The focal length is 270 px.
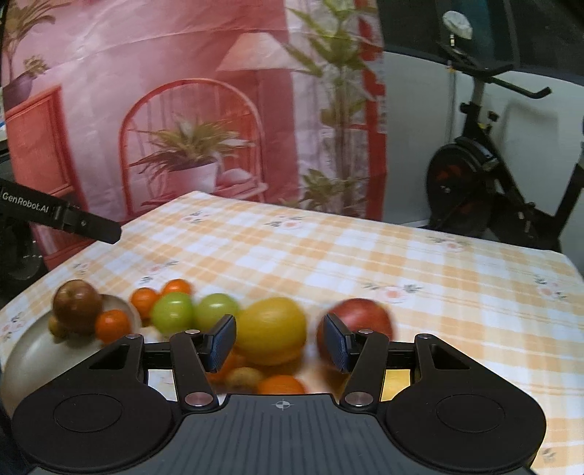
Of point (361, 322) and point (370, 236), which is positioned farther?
point (370, 236)

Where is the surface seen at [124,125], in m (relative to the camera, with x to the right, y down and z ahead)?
(-0.401, -0.336, 0.564)

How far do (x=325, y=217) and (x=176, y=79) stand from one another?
0.532 metres

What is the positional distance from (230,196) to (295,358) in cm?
64.2

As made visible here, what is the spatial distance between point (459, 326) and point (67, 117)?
87.8cm

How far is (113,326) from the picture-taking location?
0.225 m

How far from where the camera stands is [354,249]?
37.4 cm

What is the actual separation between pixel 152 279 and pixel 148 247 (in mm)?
111

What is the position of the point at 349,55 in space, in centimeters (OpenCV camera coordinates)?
(23.4, -66.8, 70.9)

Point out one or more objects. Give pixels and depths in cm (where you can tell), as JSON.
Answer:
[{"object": "plate", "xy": [33, 354]}, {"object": "yellow lemon", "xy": [272, 334], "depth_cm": 19.7}, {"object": "checked tablecloth", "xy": [365, 256], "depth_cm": 35.6}, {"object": "dark apple", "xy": [76, 305], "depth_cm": 22.5}, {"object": "orange", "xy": [113, 325], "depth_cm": 22.6}, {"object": "red apple", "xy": [361, 318], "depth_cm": 18.4}]

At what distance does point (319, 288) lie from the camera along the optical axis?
0.307 m

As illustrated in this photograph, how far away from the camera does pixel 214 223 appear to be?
0.496m

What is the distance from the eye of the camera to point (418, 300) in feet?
0.876

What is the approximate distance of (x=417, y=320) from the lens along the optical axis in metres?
0.242

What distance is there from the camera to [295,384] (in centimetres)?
17.5

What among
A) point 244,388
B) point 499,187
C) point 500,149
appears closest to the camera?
point 244,388

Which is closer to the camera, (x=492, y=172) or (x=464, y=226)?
(x=492, y=172)

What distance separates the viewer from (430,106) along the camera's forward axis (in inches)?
46.32
